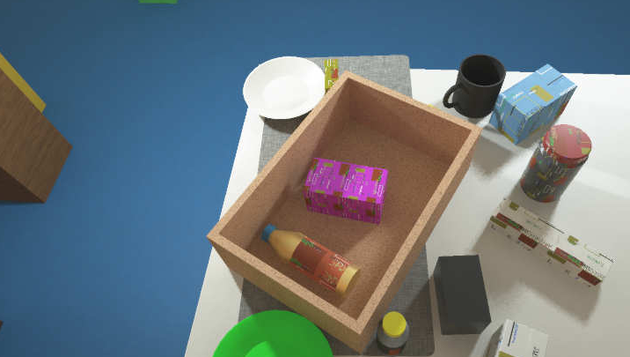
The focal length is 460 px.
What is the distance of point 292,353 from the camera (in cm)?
68.4

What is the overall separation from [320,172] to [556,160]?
0.367 m

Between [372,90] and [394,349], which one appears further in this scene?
[372,90]

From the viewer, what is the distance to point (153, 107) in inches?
86.11

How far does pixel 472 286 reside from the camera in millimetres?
644

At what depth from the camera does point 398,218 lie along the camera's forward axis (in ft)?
2.575

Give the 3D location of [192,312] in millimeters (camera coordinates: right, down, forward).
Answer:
(-434, 474, 1647)

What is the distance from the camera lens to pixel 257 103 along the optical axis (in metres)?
0.941

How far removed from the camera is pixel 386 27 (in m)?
2.336

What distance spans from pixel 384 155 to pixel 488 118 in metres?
0.223

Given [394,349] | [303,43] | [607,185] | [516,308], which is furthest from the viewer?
[303,43]

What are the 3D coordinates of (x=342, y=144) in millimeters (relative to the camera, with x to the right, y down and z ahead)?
(54, -66, 879)

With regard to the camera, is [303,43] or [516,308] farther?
[303,43]

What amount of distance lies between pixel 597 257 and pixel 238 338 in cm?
55.6

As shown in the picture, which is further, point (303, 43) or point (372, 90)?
point (303, 43)

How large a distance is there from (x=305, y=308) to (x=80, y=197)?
1620 mm

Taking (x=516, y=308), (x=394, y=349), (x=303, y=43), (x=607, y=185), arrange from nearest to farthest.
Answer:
(x=394, y=349), (x=516, y=308), (x=607, y=185), (x=303, y=43)

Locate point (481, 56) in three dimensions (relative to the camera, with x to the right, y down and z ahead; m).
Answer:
(0.316, -0.230, 0.857)

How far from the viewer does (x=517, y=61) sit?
2.133 m

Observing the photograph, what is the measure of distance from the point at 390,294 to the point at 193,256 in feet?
4.093

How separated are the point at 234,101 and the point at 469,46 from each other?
45.98 inches

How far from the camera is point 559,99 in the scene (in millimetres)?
799

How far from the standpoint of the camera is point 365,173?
0.754 meters
